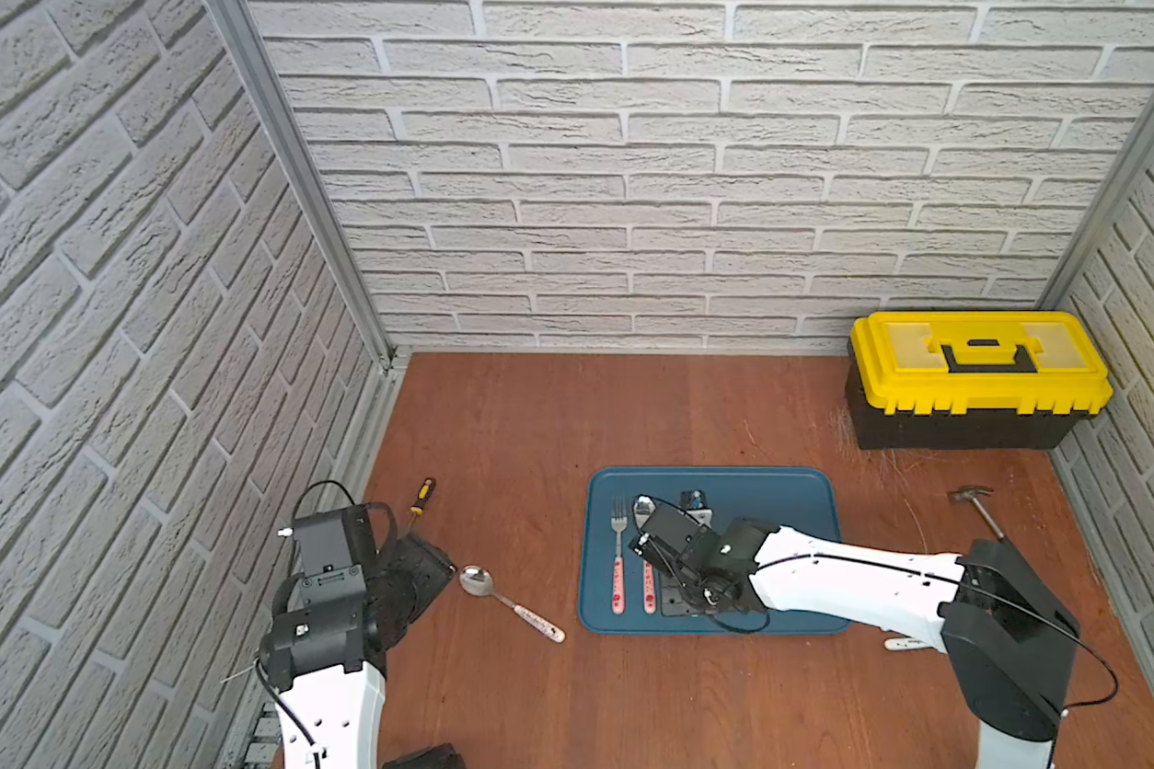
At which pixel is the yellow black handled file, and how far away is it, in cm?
(428, 484), 103.5 cm
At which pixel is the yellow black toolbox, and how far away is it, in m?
(913, 379), 0.976 m
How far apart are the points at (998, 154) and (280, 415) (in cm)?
109.7
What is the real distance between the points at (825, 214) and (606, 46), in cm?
41.2
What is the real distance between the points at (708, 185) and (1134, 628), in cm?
89.7
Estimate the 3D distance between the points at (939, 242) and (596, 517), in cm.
70.7
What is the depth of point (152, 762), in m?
0.721
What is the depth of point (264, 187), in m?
0.905
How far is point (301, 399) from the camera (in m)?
1.005
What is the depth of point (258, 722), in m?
0.851
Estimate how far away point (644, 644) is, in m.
0.890
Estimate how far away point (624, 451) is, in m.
1.091
